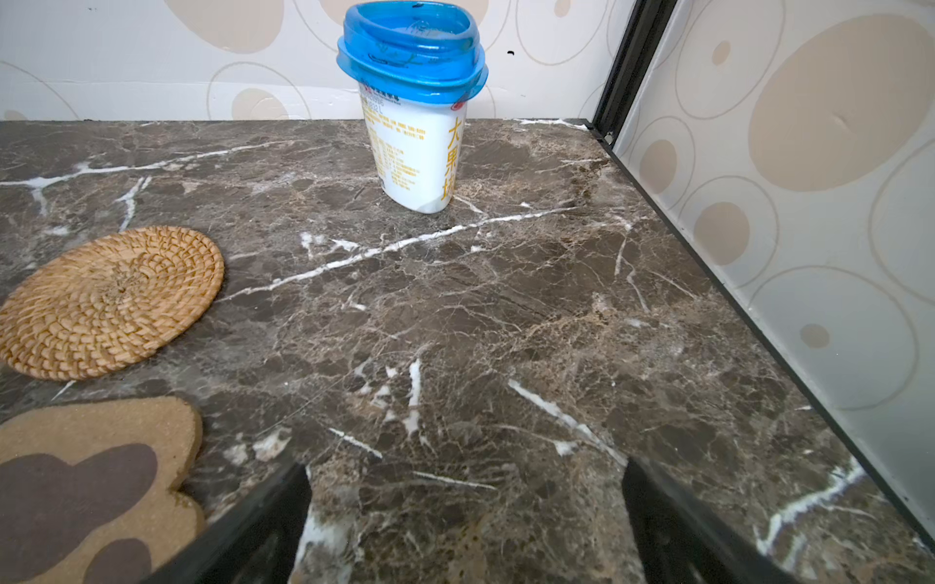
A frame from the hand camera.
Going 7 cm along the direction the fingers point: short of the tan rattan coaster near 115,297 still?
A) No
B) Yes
B
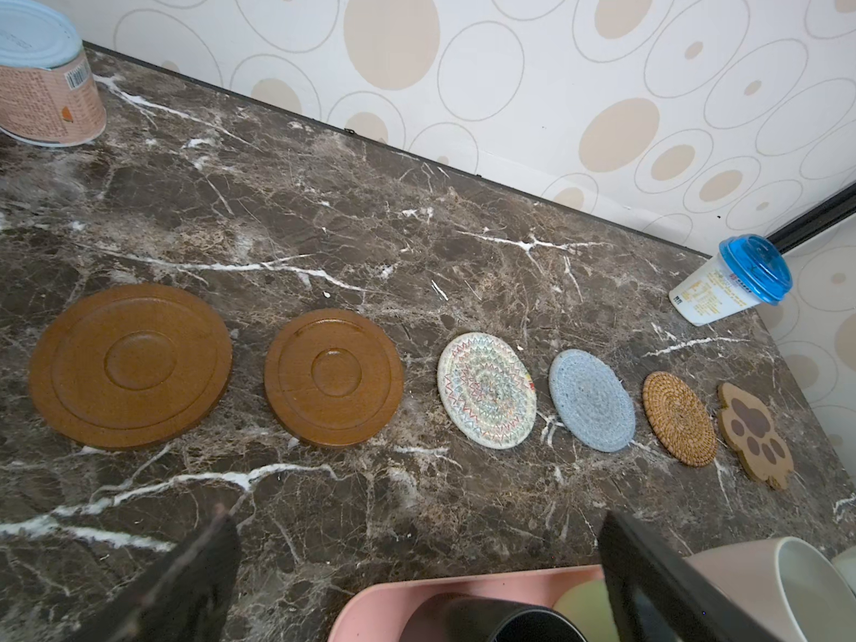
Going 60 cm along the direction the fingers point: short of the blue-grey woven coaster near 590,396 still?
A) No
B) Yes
A
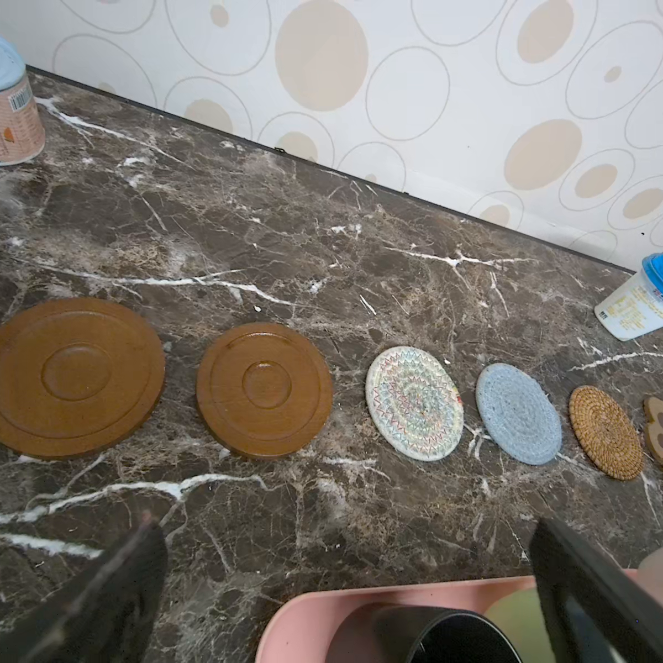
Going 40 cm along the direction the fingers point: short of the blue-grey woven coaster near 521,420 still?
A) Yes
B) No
B
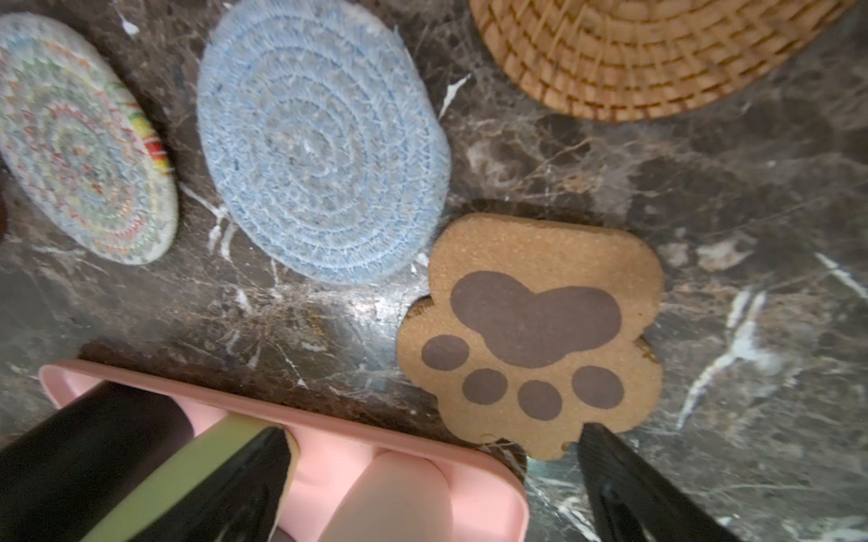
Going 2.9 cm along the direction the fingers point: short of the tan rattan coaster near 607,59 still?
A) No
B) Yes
B
